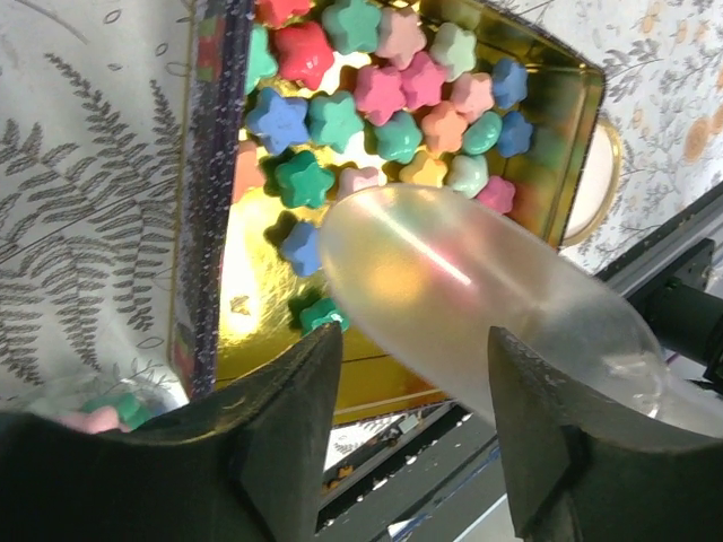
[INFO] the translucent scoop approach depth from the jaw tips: 2.2 cm.
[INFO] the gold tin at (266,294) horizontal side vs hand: Left.
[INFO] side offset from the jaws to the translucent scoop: Right by 1.0 cm.
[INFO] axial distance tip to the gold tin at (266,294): 5.2 cm.
